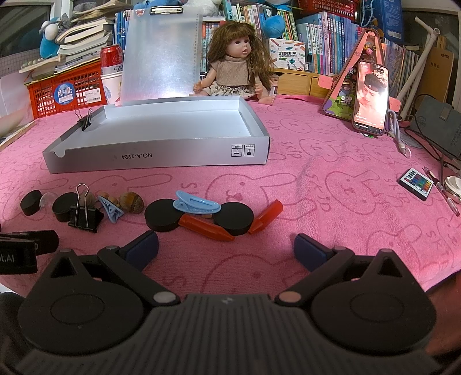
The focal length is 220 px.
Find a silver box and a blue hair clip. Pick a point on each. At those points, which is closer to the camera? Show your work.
Silver box: at (204, 130), depth ≈ 32.8 cm
Blue hair clip: at (189, 203), depth ≈ 16.9 cm
Comparison: 16.9 < 32.8
Answer: blue hair clip
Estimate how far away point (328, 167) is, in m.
0.257
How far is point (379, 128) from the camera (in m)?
0.360
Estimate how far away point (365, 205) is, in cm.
19.4
